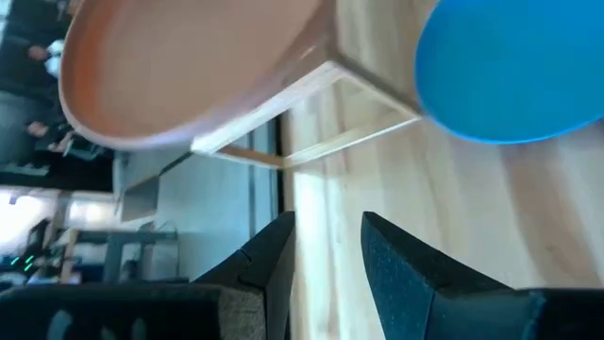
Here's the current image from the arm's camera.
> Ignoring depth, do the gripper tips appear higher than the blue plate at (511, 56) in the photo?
No.
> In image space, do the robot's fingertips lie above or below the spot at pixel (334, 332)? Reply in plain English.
In the photo, the robot's fingertips are above the spot at pixel (334, 332).
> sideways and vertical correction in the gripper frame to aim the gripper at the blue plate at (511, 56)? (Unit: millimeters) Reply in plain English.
Shift 193 mm right and 61 mm up.
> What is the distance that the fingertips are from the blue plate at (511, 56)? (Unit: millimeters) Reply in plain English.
302 mm.
